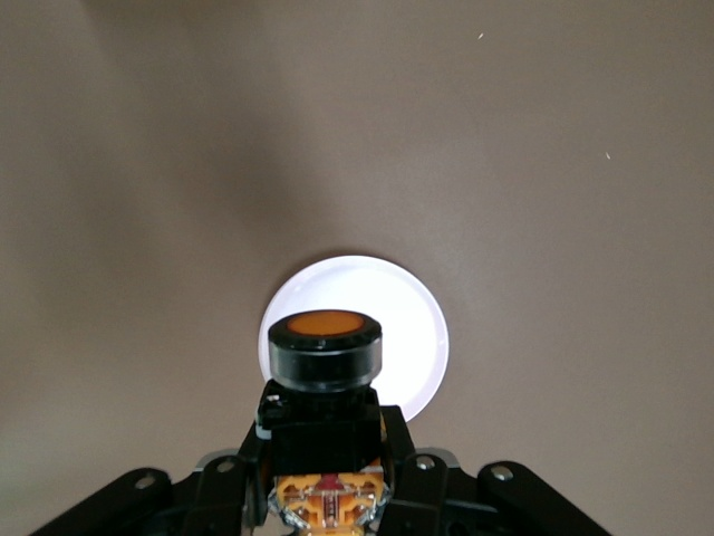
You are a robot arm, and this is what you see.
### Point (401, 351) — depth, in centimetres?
Roughly 43.7 centimetres from the viewpoint.

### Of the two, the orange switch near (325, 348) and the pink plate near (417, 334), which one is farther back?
Looks like the pink plate.

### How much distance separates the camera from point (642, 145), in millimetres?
415 millimetres or so.

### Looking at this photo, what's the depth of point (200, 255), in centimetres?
It's roughly 42.9 centimetres from the lens.

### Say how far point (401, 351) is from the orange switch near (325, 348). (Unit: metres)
roughly 0.321 metres

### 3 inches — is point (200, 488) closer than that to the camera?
no

